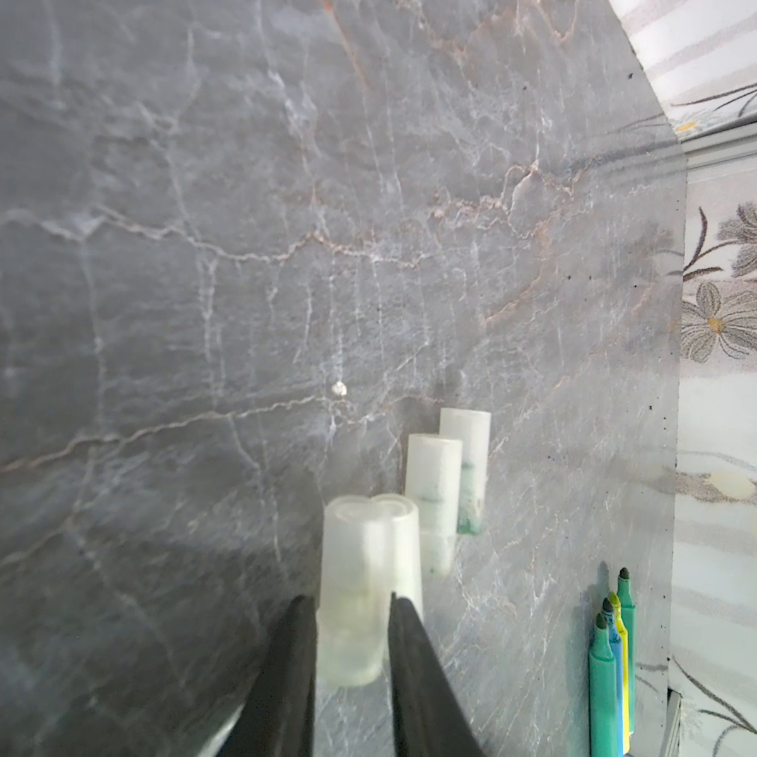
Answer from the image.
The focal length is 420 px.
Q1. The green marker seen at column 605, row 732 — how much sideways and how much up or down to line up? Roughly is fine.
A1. I'd say 0.17m right and 0.23m down.

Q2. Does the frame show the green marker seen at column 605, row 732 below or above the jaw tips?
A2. The green marker seen at column 605, row 732 appears below the jaw tips in the frame.

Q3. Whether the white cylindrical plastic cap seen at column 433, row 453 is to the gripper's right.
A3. yep

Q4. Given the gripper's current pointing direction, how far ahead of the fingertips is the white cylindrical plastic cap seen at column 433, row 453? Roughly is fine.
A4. 0.04m.

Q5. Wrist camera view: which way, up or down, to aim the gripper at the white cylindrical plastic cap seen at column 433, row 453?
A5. It's up.

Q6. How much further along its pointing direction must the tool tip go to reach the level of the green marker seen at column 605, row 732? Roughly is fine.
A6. Still 0.09m.

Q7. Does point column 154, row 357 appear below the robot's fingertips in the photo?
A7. Nope.

